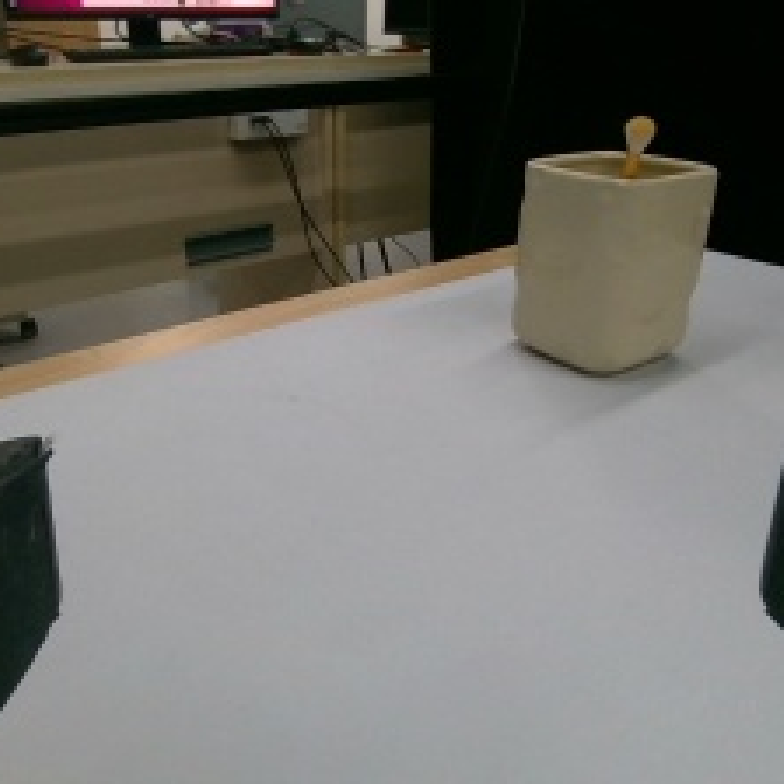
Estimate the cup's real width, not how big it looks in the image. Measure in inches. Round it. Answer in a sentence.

To grasp the cup, the gripper must open about 4 inches.

